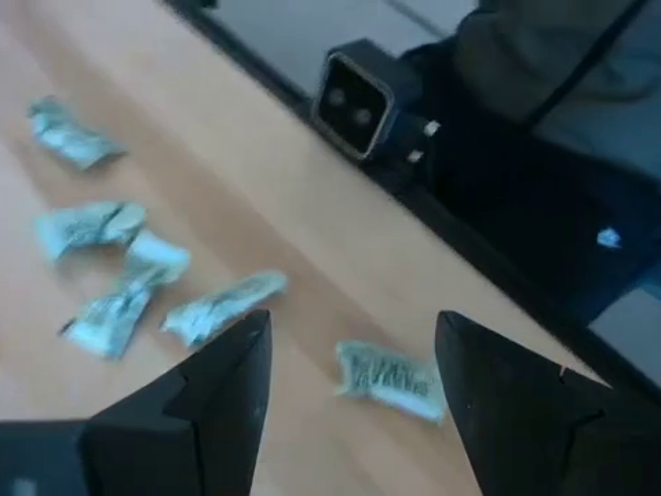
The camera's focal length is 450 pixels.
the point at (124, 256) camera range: 196 millimetres
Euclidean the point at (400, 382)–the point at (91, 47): 267 millimetres
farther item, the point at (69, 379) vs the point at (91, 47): The point at (91, 47)
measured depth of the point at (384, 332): 203 millimetres
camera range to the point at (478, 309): 221 millimetres
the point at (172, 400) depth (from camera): 62 millimetres
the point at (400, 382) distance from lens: 173 millimetres
